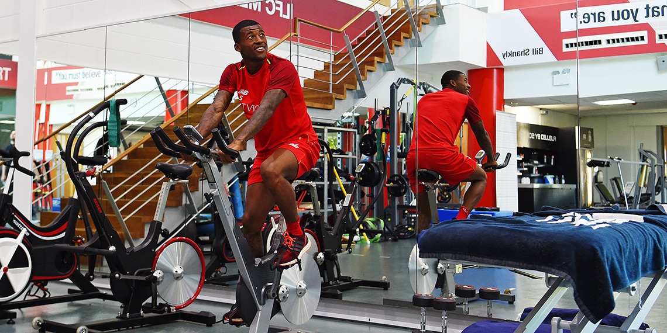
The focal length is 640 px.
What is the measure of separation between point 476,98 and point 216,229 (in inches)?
97.4

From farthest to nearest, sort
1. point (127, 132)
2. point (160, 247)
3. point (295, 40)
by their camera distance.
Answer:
point (127, 132)
point (295, 40)
point (160, 247)

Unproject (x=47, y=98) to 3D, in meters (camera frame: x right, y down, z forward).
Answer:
(-2.99, -0.71, 6.74)

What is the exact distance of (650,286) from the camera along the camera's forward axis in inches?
103

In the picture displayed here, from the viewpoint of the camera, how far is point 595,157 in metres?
3.73

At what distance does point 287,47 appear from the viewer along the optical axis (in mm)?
5125

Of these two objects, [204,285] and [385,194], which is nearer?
[385,194]

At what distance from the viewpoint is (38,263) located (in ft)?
15.2

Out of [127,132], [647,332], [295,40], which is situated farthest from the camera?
[127,132]

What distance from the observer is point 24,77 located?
6.64 m

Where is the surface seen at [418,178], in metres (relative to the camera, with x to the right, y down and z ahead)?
(0.55, 0.08, 4.18)

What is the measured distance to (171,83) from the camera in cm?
582

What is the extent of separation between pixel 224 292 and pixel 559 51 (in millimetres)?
3091

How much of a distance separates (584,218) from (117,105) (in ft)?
13.8

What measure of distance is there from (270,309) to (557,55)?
2273 mm

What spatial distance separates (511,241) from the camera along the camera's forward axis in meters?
2.09

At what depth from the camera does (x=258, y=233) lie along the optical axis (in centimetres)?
362

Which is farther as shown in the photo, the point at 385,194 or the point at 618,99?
the point at 385,194

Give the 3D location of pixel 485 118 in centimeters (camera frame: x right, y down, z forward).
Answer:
(94, -30, 399)

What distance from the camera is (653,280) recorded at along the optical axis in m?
2.56

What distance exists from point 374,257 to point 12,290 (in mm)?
2512

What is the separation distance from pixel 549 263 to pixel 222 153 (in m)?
1.69
